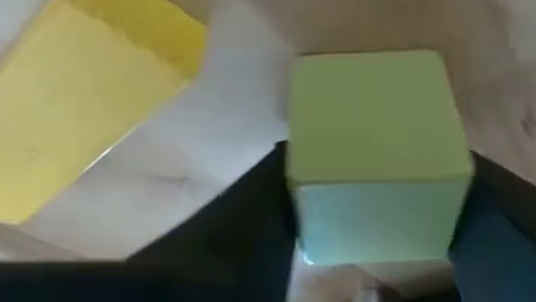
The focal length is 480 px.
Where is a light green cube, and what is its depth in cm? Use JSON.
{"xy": [380, 171], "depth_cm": 7.8}
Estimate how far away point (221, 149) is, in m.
0.123
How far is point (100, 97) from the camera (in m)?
0.091
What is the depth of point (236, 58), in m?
0.101
